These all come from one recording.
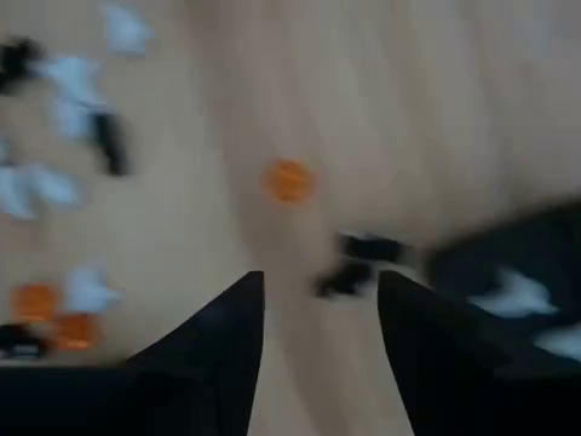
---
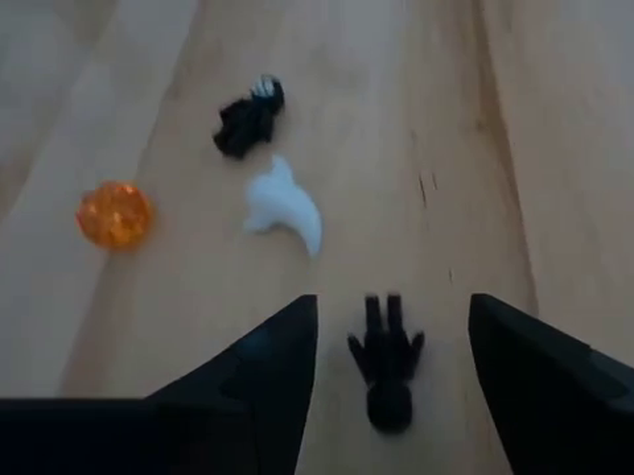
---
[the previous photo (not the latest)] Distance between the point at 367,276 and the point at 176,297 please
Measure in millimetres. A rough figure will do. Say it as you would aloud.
One hundred eight millimetres.
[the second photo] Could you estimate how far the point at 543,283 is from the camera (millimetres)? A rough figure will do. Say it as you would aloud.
One hundred twenty-six millimetres.
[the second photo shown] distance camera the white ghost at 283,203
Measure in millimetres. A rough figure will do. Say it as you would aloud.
One hundred forty-six millimetres.
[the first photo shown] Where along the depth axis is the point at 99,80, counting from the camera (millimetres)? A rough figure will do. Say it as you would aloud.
Two hundred thirteen millimetres.
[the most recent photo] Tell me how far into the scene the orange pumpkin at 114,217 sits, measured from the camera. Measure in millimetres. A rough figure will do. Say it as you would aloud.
One hundred fifty-three millimetres.
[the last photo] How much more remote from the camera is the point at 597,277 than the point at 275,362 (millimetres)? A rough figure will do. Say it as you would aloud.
Fifty-two millimetres.
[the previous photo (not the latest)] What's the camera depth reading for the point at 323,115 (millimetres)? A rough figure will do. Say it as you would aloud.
Two hundred twelve millimetres.
